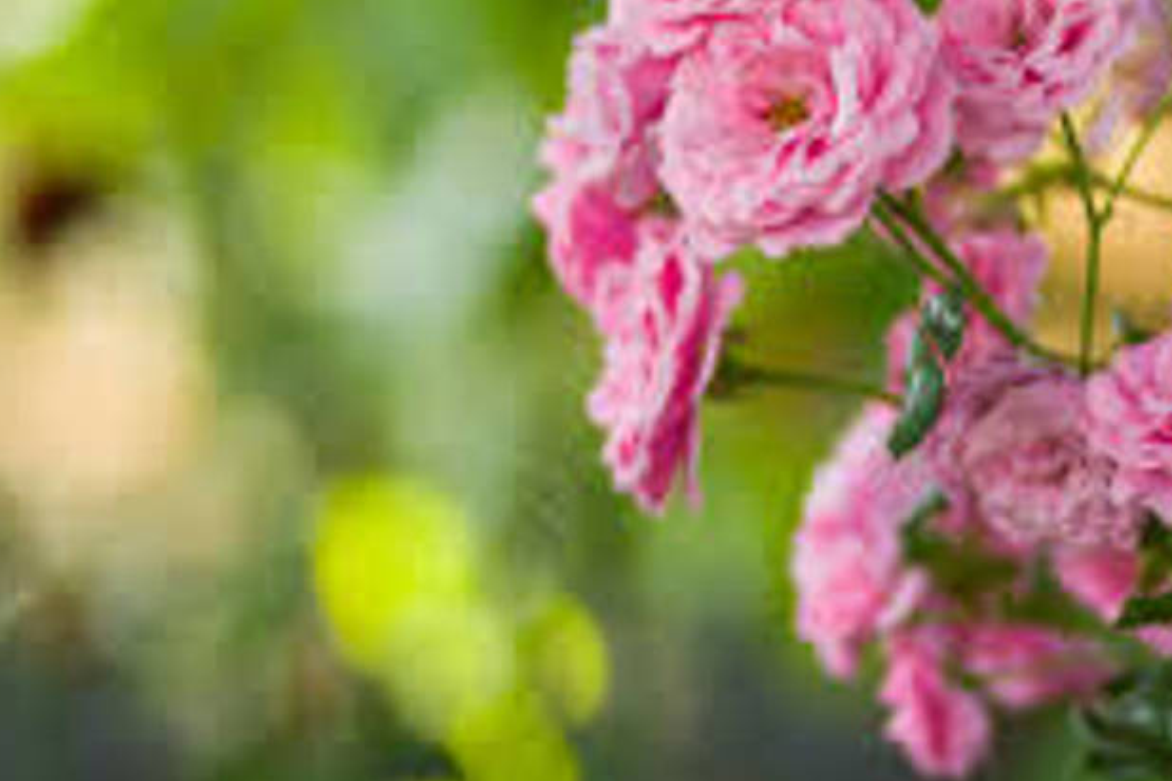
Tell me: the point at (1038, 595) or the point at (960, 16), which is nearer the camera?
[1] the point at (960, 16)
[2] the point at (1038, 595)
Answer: [1]
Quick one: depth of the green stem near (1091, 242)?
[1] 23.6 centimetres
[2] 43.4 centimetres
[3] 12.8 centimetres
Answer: [2]
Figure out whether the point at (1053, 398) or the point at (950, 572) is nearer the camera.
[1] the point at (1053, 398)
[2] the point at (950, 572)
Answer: [1]
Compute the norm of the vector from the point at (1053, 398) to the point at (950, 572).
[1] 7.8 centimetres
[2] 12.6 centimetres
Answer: [1]
